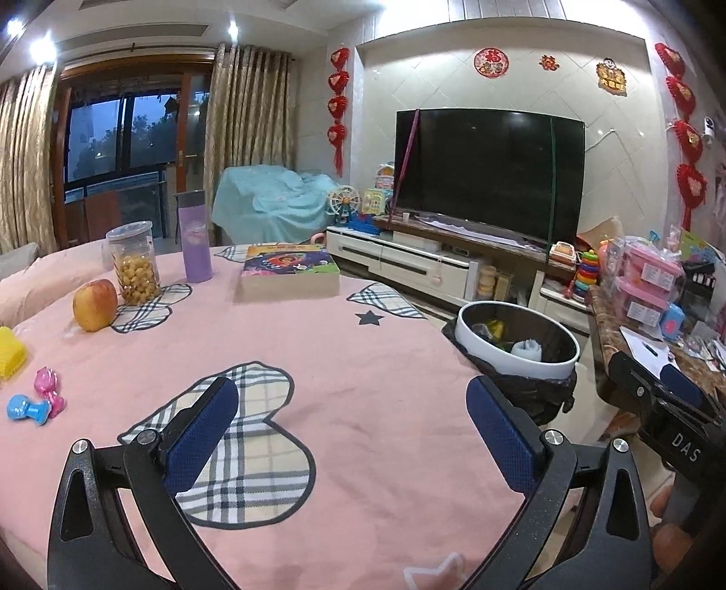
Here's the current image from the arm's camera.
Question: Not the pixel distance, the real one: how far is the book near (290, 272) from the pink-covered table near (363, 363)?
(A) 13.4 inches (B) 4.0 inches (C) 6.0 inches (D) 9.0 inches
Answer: D

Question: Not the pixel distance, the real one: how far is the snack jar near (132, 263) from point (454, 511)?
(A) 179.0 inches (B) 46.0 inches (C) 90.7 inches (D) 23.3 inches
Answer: D

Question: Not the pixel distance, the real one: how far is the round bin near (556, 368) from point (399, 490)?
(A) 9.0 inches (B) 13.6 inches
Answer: A

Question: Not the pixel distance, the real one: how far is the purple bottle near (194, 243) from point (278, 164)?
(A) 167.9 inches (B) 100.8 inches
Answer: B

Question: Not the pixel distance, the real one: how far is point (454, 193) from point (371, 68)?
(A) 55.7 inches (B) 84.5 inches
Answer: A

